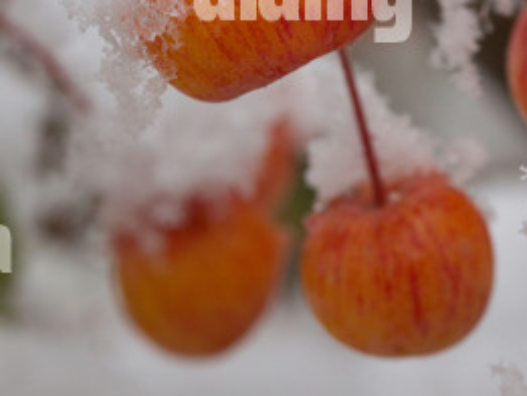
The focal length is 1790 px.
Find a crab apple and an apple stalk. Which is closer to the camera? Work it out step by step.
Crab apple: pixel (255, 33), depth ≈ 18.8 cm
Apple stalk: pixel (364, 132), depth ≈ 23.3 cm
Depths: 18.8 < 23.3
Closer: crab apple
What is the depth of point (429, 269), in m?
0.22
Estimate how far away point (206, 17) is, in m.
0.19
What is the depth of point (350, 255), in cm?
22.5
